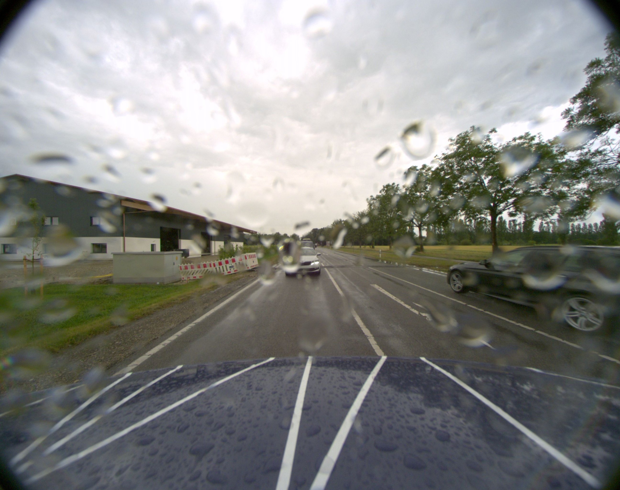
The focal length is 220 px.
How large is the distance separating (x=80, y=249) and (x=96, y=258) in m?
2.32

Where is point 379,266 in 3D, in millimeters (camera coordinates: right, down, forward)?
(4813, 1367, 15297)

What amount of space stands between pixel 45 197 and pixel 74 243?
6.75m

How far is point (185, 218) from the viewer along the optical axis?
42.6m

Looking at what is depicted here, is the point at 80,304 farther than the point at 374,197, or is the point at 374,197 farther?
the point at 374,197

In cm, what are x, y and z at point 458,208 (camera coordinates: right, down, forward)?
(1332, -357, 1973)

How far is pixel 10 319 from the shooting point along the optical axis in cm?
659

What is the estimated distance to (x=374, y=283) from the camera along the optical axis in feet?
29.1

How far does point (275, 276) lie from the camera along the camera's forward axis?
11666 millimetres

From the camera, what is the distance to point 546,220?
1742 cm

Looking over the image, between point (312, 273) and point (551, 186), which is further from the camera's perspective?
point (551, 186)

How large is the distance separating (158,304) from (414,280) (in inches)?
394

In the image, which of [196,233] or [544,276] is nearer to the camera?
[544,276]

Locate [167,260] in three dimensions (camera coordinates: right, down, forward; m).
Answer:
(-9.21, 0.82, 13.97)

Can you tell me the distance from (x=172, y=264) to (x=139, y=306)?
723 cm

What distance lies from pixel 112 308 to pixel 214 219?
38829 mm

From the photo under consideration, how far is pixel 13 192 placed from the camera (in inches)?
1074

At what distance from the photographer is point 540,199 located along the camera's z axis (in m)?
17.1

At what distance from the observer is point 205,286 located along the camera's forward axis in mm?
10748

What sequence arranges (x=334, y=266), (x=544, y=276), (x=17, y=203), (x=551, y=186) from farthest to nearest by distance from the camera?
(x=17, y=203) > (x=551, y=186) > (x=334, y=266) > (x=544, y=276)

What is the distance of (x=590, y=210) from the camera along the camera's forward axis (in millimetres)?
13284

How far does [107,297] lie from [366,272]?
12.1 m

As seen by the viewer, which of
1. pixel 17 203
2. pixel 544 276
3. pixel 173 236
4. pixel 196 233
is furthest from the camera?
pixel 173 236
